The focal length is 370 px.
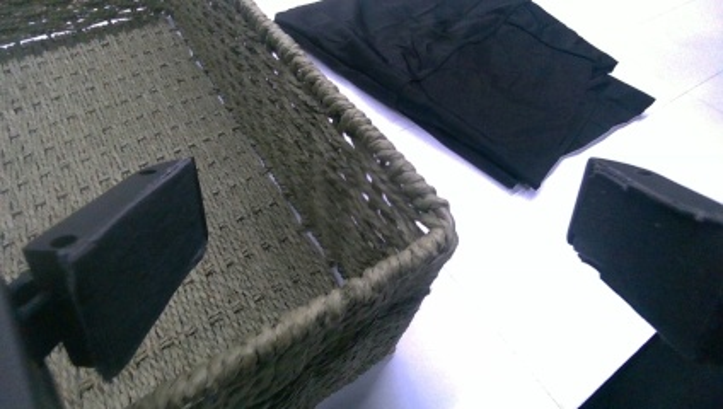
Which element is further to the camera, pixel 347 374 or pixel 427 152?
pixel 427 152

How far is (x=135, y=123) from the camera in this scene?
0.886 ft

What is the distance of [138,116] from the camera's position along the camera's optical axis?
27.4 centimetres

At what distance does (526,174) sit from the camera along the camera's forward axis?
0.819 feet

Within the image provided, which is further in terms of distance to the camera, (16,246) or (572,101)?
(572,101)

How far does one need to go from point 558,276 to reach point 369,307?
0.17m

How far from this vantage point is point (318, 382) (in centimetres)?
13.6

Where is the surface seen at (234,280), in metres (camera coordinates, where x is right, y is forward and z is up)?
(-0.070, 0.205, -0.042)

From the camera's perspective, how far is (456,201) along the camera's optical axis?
0.25 meters

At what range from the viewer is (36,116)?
26.8 cm

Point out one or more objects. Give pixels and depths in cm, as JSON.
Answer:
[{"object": "cloth", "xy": [478, 77], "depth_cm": 30.6}]

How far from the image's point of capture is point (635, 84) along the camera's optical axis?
1.098 ft

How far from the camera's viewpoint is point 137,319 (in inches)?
2.59

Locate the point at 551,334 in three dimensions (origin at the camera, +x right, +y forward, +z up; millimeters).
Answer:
(102, 198, -70)

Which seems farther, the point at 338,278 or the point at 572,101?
the point at 572,101

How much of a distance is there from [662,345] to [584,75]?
21.9 centimetres

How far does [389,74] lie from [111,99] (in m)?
0.22

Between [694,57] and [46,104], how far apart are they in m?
0.58
